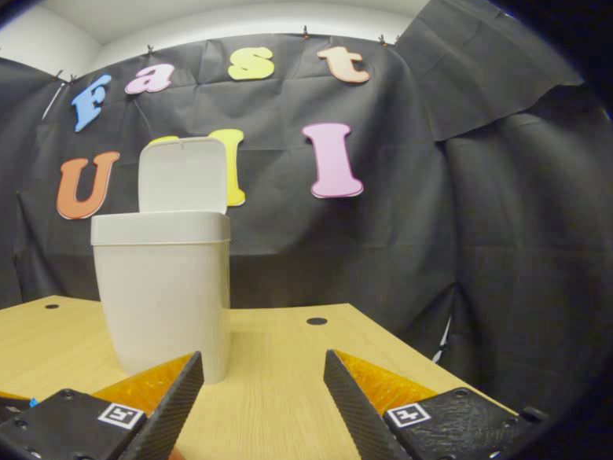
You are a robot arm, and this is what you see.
Along the viewing direction, how far away is the bin @ column 163, row 302? 280 millimetres
Along the viewing direction, how far away is pixel column 106, row 206? 704 millimetres
Along the viewing direction, how far away is pixel column 324, row 200? 784 millimetres
Along the viewing direction, how far away is the desktop @ column 278, row 427? 214 millimetres
Along the viewing direction, how far away is pixel column 394, row 316? 791 millimetres
Along the viewing direction, how far away is pixel column 306, row 285? 783 millimetres
What is the depth value of pixel column 93, row 94? 719 millimetres
need distance the desktop @ column 278, row 427 to the bin @ column 163, row 302 243 millimetres
